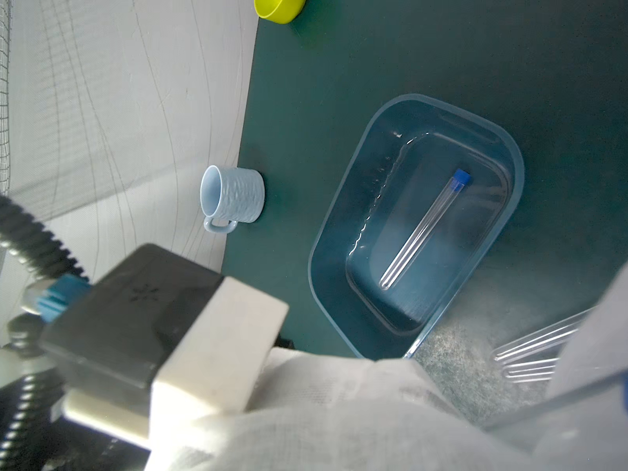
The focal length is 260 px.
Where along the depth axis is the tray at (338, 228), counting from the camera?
336 mm
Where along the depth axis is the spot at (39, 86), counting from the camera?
440 mm
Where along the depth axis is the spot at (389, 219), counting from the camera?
326 mm
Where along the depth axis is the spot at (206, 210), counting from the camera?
516 mm
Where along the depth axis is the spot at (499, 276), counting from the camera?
238 mm
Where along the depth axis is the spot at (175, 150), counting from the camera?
569 mm
